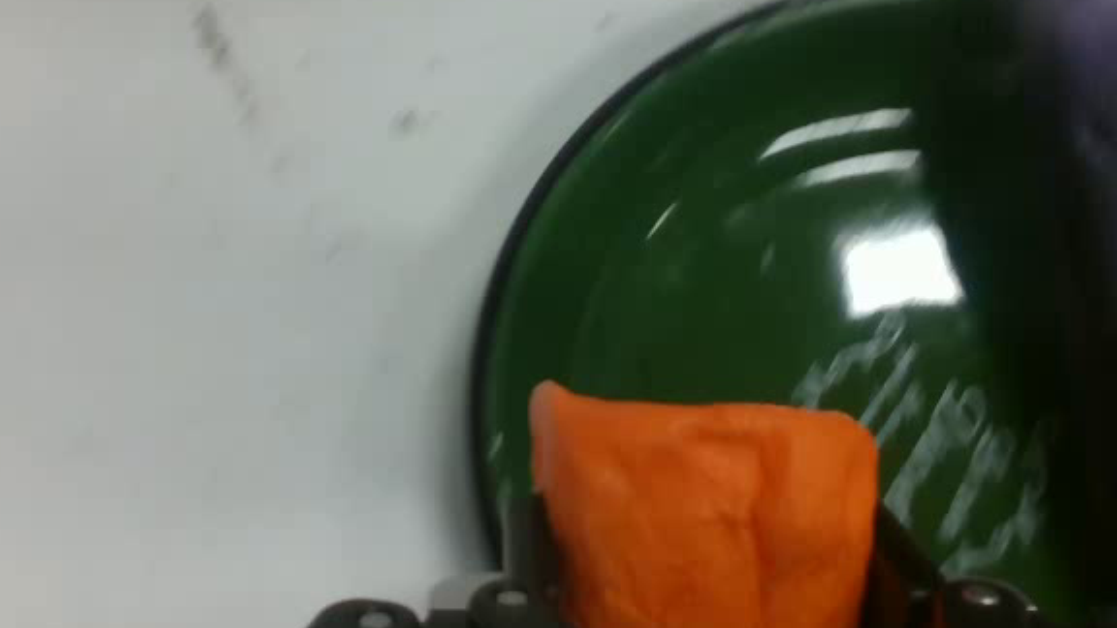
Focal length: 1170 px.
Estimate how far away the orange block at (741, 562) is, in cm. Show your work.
True size ≈ 4.1 cm
Endpoints: (556, 543), (865, 575)
Apparent size = √((865 - 556)² + (575 - 543)²) = 311 px
Distance from the camera = focal length × true size / apparent size = 1170 × 4.1 / 311 = 15.4 cm
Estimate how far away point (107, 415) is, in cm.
31.4
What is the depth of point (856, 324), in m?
0.302
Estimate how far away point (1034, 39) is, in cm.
27.1
